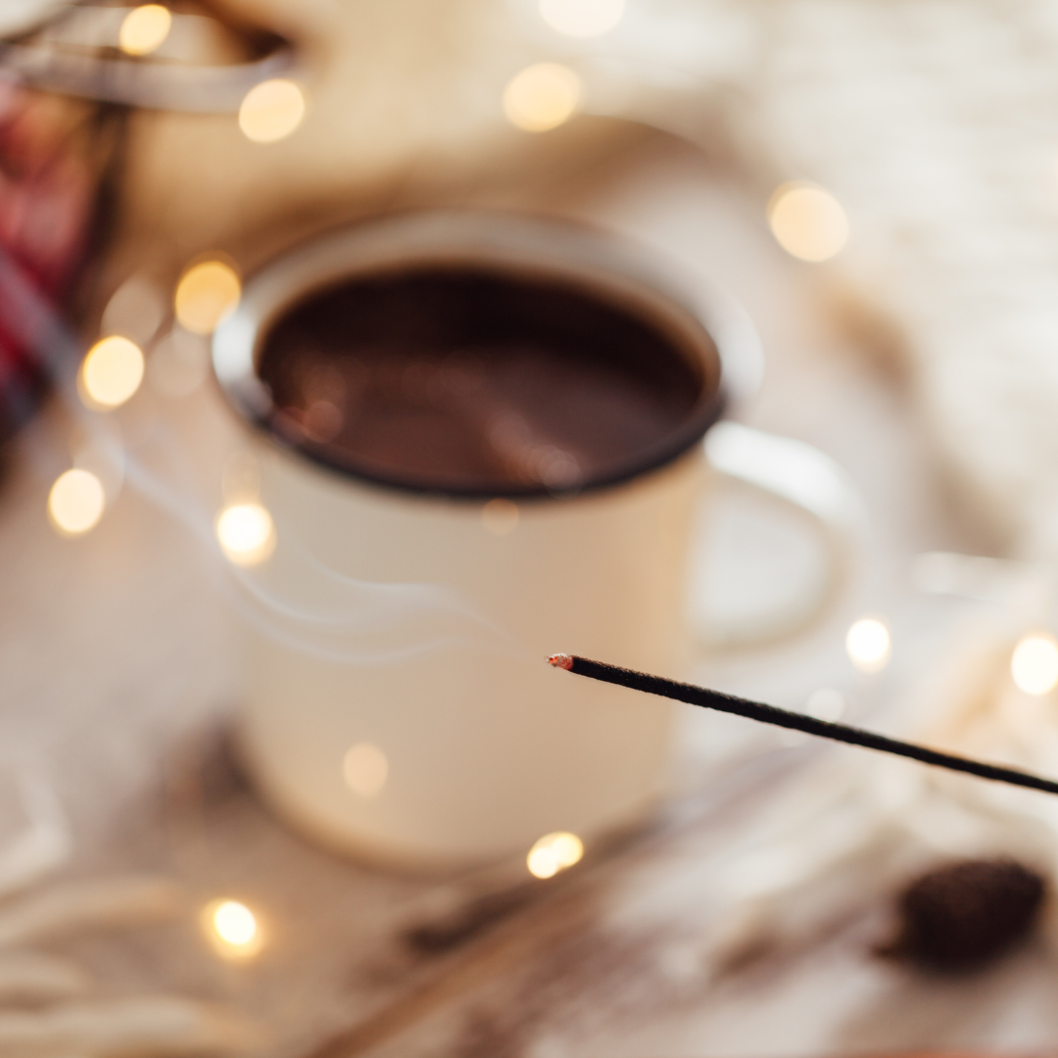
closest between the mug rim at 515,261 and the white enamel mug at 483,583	The white enamel mug.
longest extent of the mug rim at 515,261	8.5 centimetres.
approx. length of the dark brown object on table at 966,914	2.7 centimetres.
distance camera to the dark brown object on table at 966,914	26.4 centimetres.
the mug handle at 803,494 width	2.5 centimetres.
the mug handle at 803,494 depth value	28.2 centimetres.
